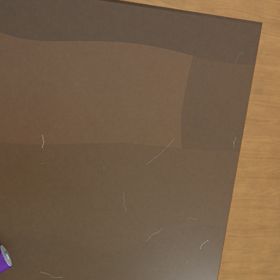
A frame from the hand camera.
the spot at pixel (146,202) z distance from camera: 24.6cm
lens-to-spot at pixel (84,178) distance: 22.9cm
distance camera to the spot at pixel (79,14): 20.8cm
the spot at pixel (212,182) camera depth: 25.9cm
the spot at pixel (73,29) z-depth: 20.9cm
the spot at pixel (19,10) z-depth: 19.8cm
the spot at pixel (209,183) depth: 25.8cm
